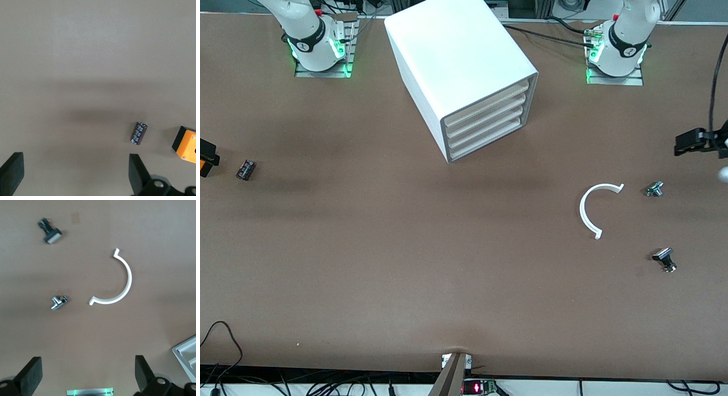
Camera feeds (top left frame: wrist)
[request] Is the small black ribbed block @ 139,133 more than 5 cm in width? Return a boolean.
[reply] false
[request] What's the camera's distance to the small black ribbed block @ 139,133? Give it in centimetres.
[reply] I'd say 51.4 cm.
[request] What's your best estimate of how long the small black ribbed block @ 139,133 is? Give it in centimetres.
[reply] Best guess, 6.4 cm.
